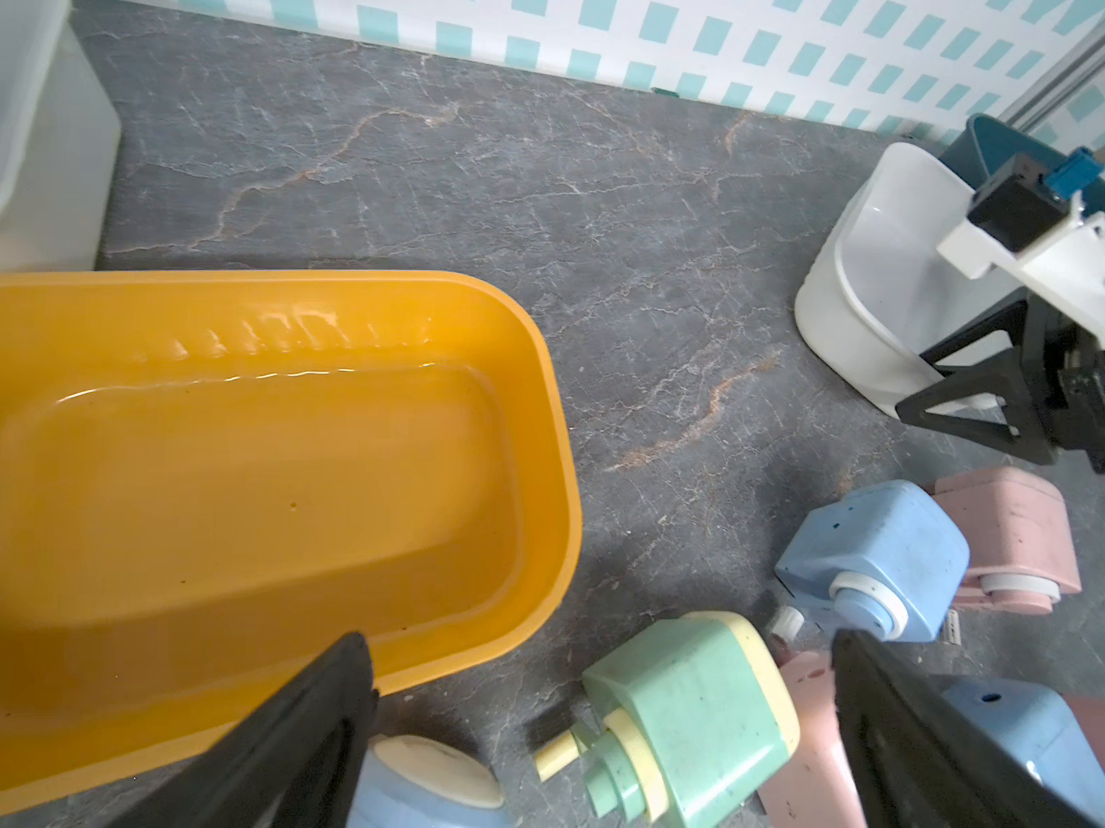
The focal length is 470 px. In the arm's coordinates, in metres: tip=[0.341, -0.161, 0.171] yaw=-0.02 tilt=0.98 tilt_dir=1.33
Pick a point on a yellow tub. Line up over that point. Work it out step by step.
Yellow tub: at (236, 465)
Where the gripper would land: (497, 657)
Gap right in the picture ≈ -0.133 m
Gap up in the picture ≈ 0.077 m
Picture right, in the arm's axes = (cos(yaw), sin(yaw)) = (cos(-0.02), sin(-0.02)) = (1.000, -0.020)
Picture up, in the arm's axes = (-sin(yaw), cos(yaw)) = (0.020, 1.000)
Move = gap right × picture right + gap up × picture up = -0.133 × (1.000, -0.020) + 0.077 × (0.020, 1.000) = (-0.131, 0.080) m
New position = tip + move = (0.341, -0.161) + (-0.131, 0.080) = (0.210, -0.081) m
Distance to move = √((-0.131)² + 0.080²) = 0.153 m
Lined up before the move (within 0.02 m)? 0.153 ≥ 0.02, so no
